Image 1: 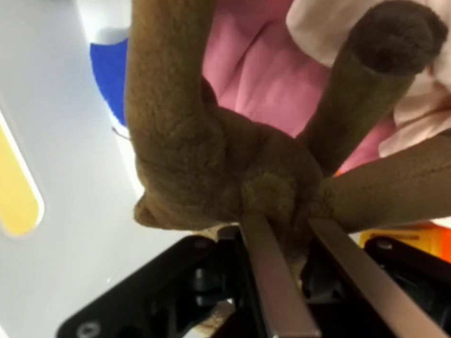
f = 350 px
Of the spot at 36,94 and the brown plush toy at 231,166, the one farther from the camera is the spot at 36,94.
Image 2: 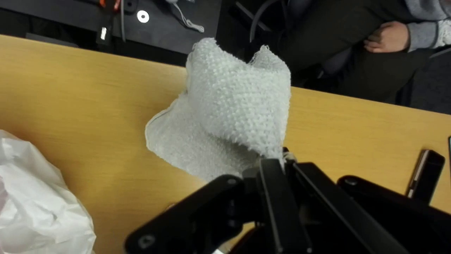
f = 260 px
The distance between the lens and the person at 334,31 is 71 cm.
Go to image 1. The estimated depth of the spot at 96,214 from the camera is 29 cm.
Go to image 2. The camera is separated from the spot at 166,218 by 9 cm.
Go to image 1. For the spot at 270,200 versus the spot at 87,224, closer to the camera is the spot at 270,200.
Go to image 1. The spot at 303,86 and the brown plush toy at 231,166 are 11 cm apart.
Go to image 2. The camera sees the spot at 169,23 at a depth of 48 cm.
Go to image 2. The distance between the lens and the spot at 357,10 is 70 cm.
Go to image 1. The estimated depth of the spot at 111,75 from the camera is 25 cm.
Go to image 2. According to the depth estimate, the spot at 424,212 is 10 cm from the camera.
